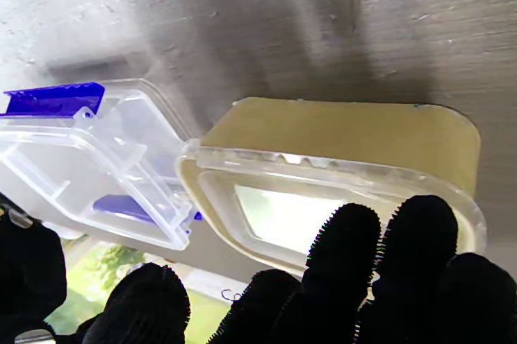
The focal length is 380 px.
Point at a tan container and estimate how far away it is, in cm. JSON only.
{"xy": [350, 136], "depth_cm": 17.6}
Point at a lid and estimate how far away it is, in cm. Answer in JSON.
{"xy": [294, 208], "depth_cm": 20.9}
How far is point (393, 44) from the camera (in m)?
0.16
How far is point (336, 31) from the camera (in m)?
0.17
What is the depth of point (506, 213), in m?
0.21
